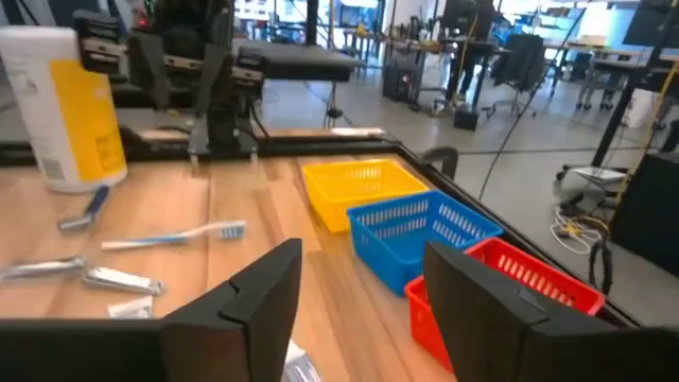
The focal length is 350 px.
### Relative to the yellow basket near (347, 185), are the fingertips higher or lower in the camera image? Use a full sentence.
In the camera image, the fingertips appear lower than the yellow basket near (347, 185).

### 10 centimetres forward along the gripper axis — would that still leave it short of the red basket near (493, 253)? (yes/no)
Yes.

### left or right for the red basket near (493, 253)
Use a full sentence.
To reach the red basket near (493, 253), the hand has to go right.

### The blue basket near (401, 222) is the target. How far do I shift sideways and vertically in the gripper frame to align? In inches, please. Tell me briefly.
It's 3.0 inches to the right and 5.6 inches down.

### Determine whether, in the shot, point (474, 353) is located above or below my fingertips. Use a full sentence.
Point (474, 353) appears below the fingertips in the shot.

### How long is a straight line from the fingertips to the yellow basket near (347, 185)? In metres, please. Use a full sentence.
The distance from the fingertips to the yellow basket near (347, 185) is 0.445 metres.

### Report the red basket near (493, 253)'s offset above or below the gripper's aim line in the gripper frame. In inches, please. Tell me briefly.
It's 5.4 inches down.

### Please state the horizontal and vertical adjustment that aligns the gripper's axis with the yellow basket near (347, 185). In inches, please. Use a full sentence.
The gripper should go 0.2 inches to the right and 4.9 inches down.

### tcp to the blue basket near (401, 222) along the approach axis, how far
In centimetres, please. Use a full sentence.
Ignoring sideways offset, the blue basket near (401, 222) is ahead of the fingertips along the approach axis by 32.6 centimetres.

